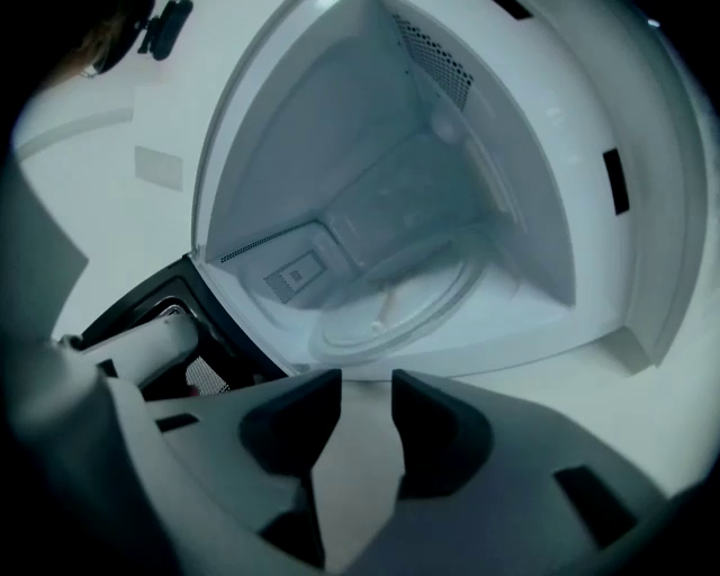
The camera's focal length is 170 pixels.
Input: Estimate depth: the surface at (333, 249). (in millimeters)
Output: 385 mm.
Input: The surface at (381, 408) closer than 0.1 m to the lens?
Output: No.
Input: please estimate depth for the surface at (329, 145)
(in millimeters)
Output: 152 mm.
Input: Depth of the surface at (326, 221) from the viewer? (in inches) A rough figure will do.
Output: 15 in.
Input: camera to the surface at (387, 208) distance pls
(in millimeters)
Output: 328 mm.
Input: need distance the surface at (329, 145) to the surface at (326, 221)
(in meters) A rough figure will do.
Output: 0.23 m.
